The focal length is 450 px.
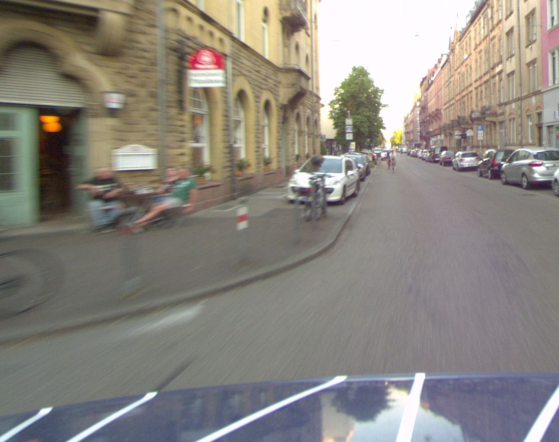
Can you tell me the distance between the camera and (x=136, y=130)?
440 inches

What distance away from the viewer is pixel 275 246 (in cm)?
883

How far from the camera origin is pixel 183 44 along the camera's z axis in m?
11.9

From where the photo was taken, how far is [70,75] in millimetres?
10465

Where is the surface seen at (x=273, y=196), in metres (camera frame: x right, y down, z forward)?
(-0.08, -0.92, 17.34)

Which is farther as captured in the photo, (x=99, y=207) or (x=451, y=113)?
(x=451, y=113)

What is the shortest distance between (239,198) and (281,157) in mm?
5987

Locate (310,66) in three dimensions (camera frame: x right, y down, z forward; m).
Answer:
(1.96, -10.00, 29.02)

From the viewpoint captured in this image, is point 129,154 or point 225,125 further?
point 225,125

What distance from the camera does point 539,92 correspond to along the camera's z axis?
2442cm

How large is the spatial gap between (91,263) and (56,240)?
2.61m

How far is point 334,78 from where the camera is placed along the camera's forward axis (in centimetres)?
6505

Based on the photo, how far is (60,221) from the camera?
12726 mm

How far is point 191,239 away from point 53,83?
4.26m

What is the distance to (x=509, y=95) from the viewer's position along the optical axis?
31.2m

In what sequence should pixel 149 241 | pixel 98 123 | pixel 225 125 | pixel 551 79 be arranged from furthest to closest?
pixel 551 79 → pixel 225 125 → pixel 98 123 → pixel 149 241

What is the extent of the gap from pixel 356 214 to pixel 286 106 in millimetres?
9928

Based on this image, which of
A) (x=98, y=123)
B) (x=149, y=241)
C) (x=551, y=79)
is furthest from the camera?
(x=551, y=79)

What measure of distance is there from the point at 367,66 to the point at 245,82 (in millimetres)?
35314

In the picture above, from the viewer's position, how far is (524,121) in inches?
1105

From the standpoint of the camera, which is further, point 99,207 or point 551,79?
point 551,79

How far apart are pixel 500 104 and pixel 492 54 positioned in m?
5.77

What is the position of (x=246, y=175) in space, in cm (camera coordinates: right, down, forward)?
(-105, -172, 1765)
